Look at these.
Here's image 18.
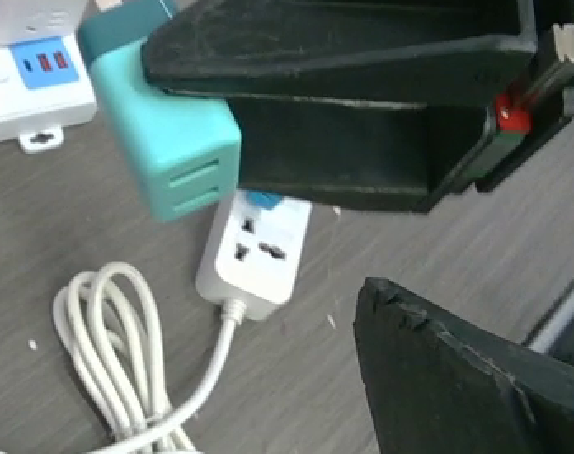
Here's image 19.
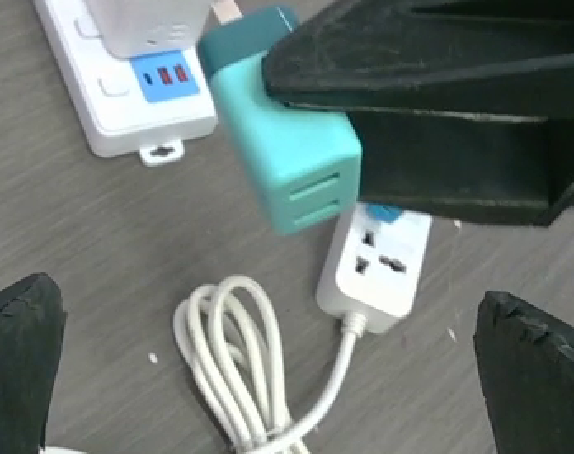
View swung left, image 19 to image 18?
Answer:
no
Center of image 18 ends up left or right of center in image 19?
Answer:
right
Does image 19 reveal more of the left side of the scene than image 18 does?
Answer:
yes
